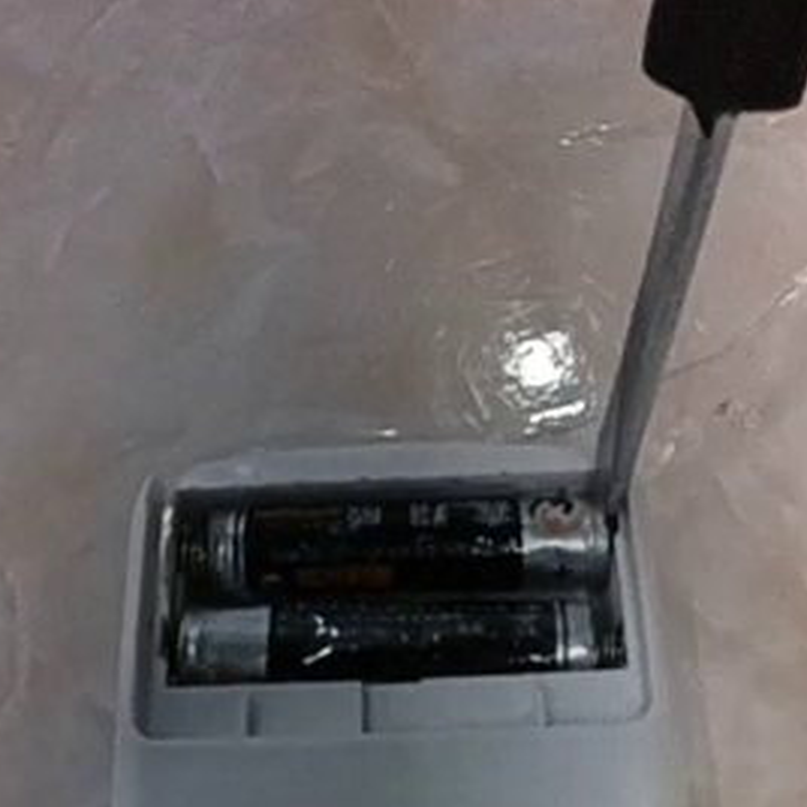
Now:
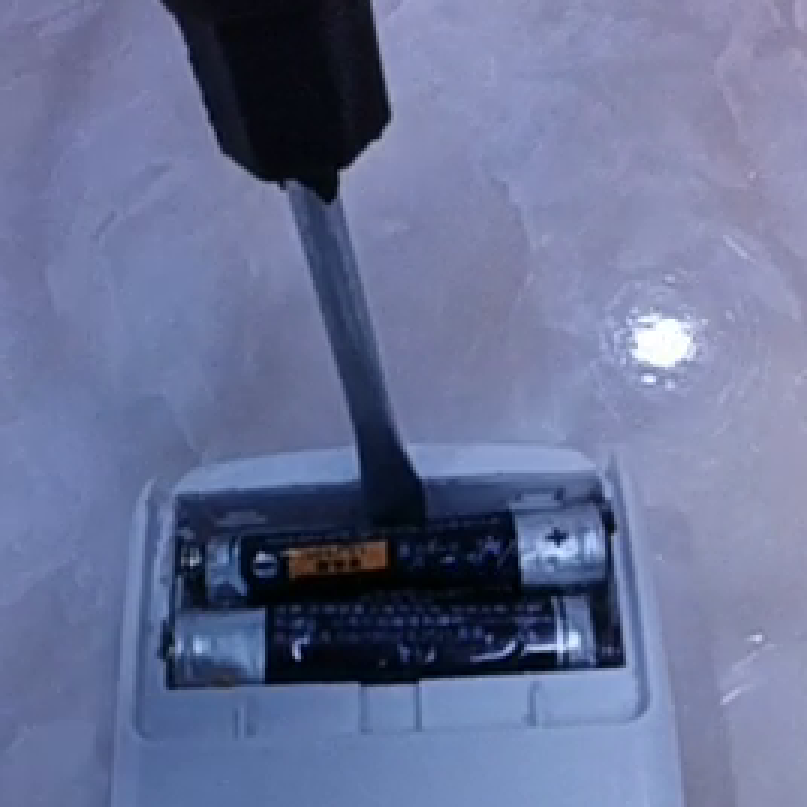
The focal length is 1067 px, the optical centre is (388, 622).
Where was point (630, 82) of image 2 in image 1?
[303, 29]
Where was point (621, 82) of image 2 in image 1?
[295, 31]
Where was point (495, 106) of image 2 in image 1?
[186, 77]
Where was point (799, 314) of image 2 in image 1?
[459, 183]
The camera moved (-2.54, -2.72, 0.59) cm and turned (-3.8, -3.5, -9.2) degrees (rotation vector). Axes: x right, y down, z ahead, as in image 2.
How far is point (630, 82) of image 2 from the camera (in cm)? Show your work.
Same point in image 1: (303, 29)
Lens distortion: too large to triangulate
Depth ≈ 14.8 cm
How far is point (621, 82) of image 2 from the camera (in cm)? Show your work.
Same point in image 1: (295, 31)
Lens distortion: too large to triangulate
Depth ≈ 14.9 cm
